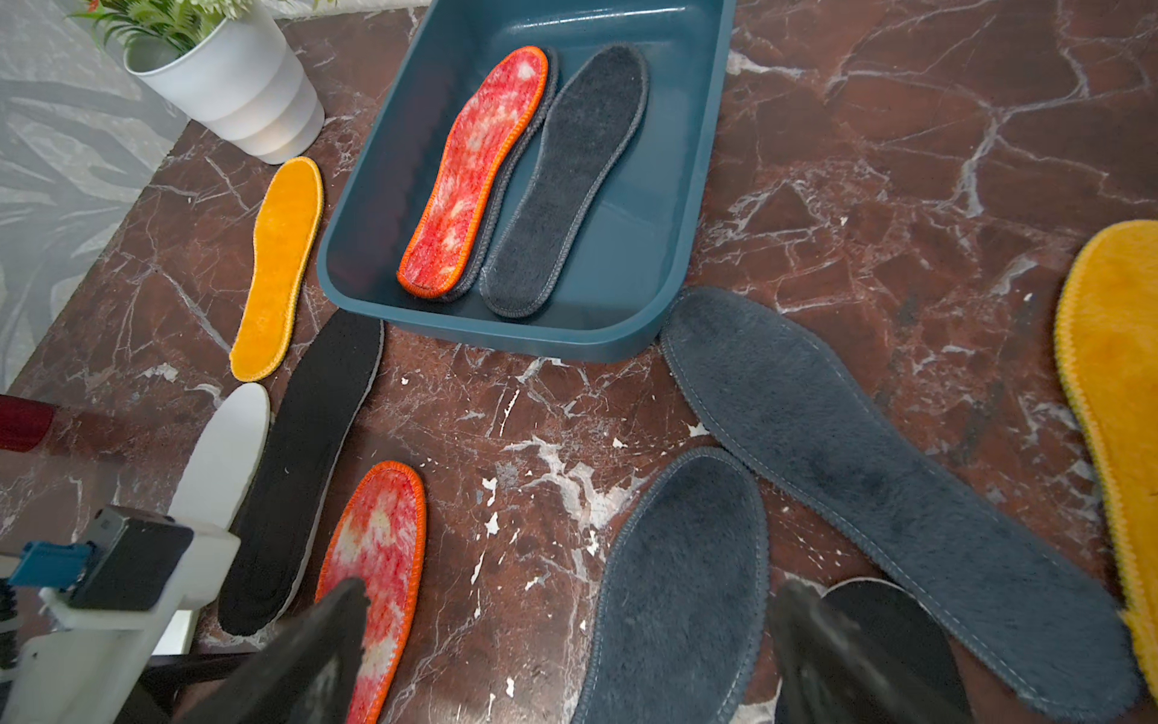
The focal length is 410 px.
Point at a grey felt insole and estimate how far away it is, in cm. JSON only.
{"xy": [563, 181], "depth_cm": 32.3}
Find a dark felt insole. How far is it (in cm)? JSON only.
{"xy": [684, 582], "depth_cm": 21.9}
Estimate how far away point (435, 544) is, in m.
0.268
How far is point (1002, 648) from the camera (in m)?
0.181
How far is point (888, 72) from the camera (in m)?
0.300
